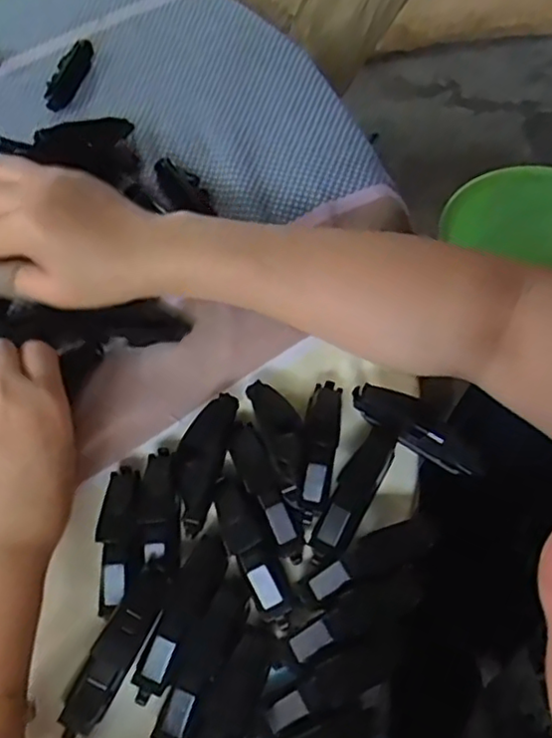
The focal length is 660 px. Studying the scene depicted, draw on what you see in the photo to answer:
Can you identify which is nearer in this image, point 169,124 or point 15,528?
point 15,528

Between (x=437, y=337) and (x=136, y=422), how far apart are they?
179 millimetres

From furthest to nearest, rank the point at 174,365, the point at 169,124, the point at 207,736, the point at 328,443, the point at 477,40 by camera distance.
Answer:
the point at 477,40 → the point at 169,124 → the point at 174,365 → the point at 328,443 → the point at 207,736

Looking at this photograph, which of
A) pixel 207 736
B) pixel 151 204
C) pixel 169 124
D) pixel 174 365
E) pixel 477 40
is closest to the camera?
pixel 207 736

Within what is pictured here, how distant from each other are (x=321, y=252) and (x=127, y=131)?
0.237 meters

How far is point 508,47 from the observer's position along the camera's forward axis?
6.069ft

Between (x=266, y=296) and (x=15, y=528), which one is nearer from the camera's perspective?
(x=15, y=528)

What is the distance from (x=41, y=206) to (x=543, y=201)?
104.9 centimetres

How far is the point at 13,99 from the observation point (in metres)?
0.553

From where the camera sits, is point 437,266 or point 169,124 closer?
point 437,266

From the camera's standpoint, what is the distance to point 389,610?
0.313m

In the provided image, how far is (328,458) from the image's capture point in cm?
34.6

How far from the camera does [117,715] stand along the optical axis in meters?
0.300

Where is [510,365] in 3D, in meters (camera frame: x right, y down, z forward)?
(0.129, -0.002, 0.359)

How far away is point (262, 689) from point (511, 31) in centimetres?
203.4

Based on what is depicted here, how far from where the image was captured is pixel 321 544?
0.331 metres

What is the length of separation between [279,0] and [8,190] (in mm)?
923

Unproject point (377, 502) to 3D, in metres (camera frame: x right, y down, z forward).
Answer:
(0.054, 0.071, 0.351)

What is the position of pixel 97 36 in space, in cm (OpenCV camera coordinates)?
(-16.0, -29.9, 59.9)

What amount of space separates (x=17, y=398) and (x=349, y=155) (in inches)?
12.22

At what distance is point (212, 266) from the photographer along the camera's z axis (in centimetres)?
37.2

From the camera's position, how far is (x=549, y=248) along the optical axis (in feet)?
4.165

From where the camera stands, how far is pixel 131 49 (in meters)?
0.589
